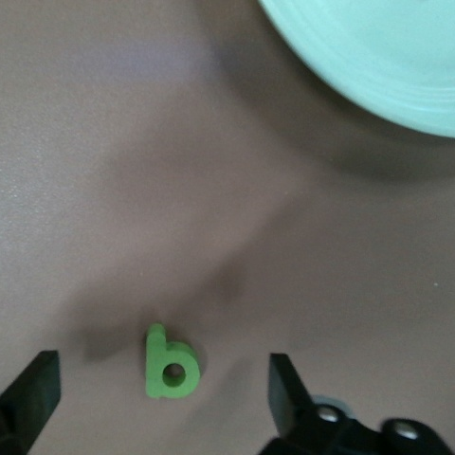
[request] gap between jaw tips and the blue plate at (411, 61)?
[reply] 16 centimetres
